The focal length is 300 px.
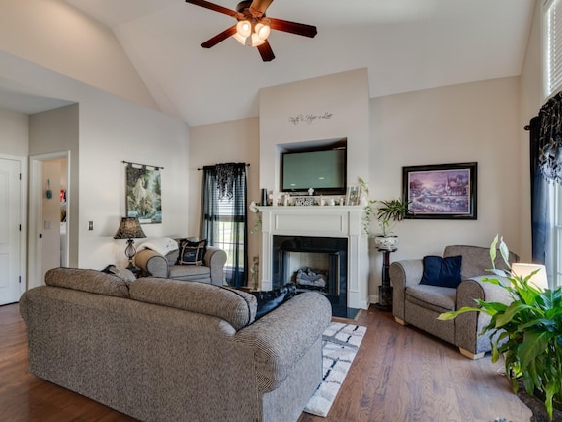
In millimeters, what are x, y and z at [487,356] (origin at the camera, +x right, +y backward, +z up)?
(1868, -2689, -1313)

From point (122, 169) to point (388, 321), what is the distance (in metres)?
4.31

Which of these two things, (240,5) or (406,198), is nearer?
(240,5)

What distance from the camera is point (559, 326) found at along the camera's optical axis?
886mm

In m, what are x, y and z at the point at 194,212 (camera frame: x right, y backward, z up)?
(-1.68, -5.76, -0.04)

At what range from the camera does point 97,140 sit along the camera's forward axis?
420cm

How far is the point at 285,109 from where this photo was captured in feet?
14.7

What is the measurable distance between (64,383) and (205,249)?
8.62 ft

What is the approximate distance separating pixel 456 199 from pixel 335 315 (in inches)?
85.9

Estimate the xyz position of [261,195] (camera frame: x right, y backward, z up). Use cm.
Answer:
(-31, -464, 25)

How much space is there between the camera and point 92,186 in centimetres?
412

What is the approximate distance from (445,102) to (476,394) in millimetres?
3400

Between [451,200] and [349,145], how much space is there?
1.51m

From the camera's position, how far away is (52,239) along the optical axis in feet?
15.6

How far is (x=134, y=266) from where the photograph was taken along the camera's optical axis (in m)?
4.30

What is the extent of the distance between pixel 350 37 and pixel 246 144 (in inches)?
93.1

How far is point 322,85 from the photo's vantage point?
13.9ft

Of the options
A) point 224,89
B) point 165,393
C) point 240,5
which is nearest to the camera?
point 165,393

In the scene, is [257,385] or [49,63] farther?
[49,63]

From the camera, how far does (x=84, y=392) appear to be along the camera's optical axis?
6.65ft

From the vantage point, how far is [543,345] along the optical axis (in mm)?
849

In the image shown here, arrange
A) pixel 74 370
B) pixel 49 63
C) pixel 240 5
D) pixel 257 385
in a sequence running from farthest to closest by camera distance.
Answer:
pixel 49 63 > pixel 240 5 > pixel 74 370 > pixel 257 385

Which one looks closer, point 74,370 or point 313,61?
point 74,370
